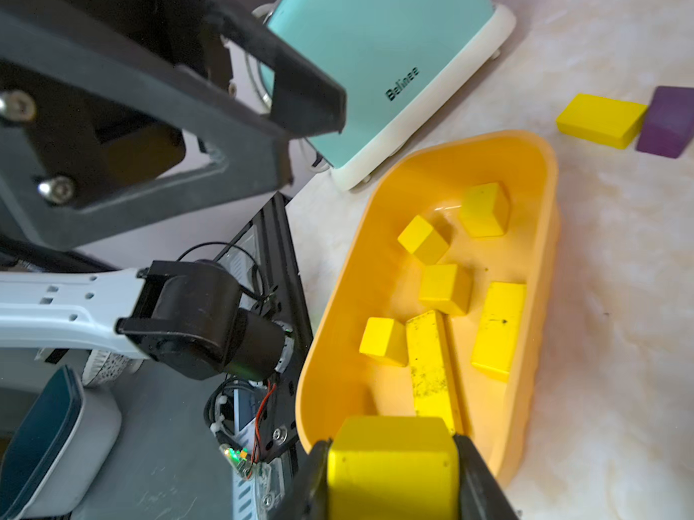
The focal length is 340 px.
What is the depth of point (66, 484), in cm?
49.3
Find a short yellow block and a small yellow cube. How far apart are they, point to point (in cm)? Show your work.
Short yellow block: pixel (494, 347), depth ~ 21.7 cm
Small yellow cube: pixel (484, 211), depth ~ 26.9 cm
Gap in the image plane ~ 9.0 cm
Depth gap = 26.9 - 21.7 = 5.2 cm
Straight-line distance = sqrt(gap in the image plane**2 + depth gap**2) = sqrt(9.0**2 + 5.2**2) = 10.4 cm
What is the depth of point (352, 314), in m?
0.293
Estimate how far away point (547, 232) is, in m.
0.195
